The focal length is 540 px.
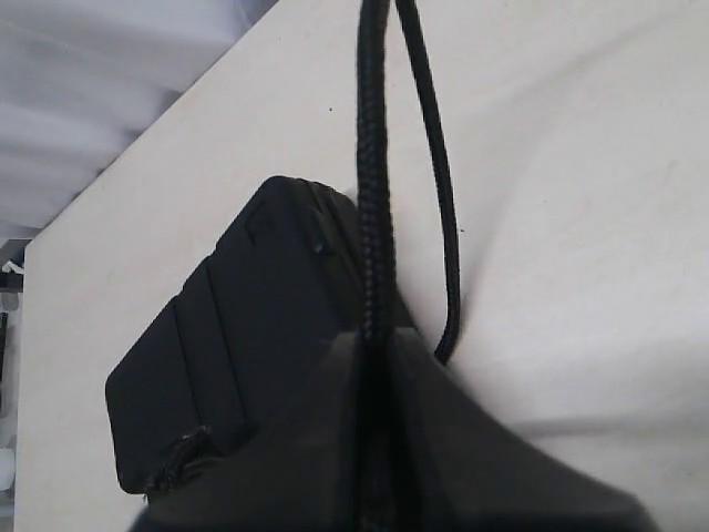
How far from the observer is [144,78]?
0.470 metres

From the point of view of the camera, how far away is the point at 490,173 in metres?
0.260

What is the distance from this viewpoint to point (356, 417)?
81 millimetres

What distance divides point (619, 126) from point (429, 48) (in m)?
0.117

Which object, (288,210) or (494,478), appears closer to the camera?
(494,478)

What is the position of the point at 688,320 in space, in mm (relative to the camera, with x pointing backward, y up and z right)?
(-196, -27, 119)

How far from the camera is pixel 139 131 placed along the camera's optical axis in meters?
0.535

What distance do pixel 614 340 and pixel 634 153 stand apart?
2.90 inches

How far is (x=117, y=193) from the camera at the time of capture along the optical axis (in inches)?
21.70

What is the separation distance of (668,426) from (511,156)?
4.96 inches

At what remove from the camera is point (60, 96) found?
0.472 m

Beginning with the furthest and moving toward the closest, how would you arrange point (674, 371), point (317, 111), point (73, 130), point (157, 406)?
point (73, 130), point (317, 111), point (157, 406), point (674, 371)

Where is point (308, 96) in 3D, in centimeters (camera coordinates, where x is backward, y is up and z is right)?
(-36.4, 9.8, -3.0)

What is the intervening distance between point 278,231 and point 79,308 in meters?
0.393

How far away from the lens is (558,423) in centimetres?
22.1

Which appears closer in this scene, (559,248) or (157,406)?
(559,248)

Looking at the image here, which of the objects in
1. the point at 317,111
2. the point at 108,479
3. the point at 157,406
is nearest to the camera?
the point at 157,406

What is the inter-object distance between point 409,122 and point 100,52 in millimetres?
280

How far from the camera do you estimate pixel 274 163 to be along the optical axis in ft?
1.246

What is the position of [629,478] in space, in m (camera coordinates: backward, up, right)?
(-0.201, -0.086, 0.101)

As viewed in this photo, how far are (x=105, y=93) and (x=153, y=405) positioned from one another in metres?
0.293

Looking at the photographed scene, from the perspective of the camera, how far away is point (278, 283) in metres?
0.262

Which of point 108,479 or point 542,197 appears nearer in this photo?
point 542,197
